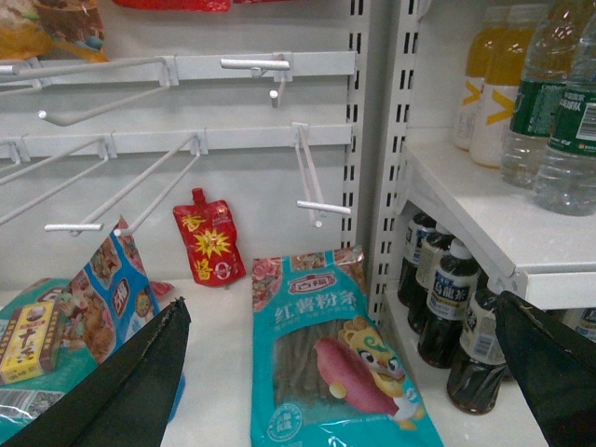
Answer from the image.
Is it an upward or downward move in the gripper's image to point at the teal noodle packet located at (x=331, y=363)? Answer in a sentence. Go down.
